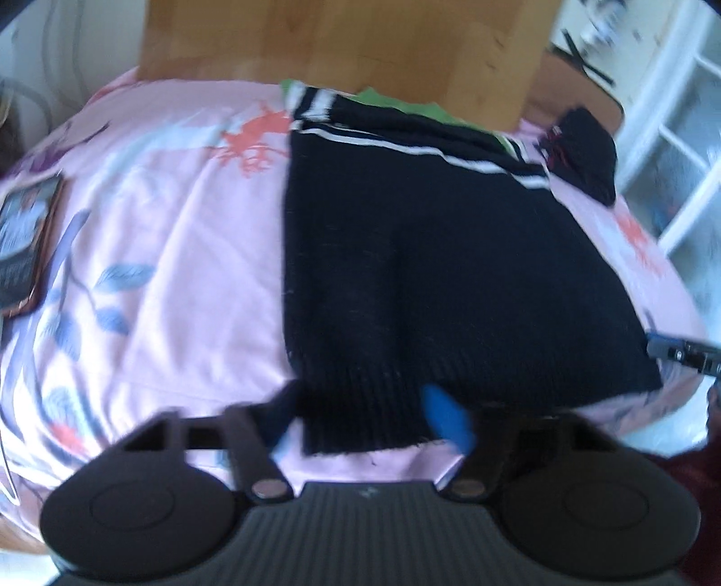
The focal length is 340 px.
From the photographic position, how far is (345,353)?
16.6 centimetres

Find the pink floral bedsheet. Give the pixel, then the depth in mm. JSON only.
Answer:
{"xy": [180, 235], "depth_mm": 194}

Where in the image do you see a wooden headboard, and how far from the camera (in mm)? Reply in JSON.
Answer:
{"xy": [342, 40], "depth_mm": 448}

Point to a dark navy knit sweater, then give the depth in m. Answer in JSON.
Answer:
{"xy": [432, 252], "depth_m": 0.234}

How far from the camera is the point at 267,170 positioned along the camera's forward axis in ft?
0.84

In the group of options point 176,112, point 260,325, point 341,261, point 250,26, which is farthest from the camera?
point 250,26

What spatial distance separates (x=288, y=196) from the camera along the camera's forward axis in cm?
23.9

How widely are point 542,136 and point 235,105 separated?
0.56 m

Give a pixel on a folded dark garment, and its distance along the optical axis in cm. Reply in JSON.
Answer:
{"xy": [583, 153], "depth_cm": 48.9}

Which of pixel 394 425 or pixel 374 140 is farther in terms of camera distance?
pixel 374 140

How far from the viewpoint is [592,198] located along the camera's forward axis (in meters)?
0.51

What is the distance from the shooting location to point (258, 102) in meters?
0.37

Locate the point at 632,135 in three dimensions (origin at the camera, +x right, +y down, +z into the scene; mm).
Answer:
(694, -449, 600)

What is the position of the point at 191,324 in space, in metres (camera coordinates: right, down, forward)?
(-0.093, 0.009, 0.164)

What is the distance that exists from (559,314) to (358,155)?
0.22 metres

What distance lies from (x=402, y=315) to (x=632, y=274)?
39.3 cm

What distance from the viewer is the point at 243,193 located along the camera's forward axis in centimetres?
23.0

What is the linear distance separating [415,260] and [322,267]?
2.50 inches

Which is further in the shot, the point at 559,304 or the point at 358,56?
the point at 358,56

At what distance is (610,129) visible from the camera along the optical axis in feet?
1.97

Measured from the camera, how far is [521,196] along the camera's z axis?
0.33 metres
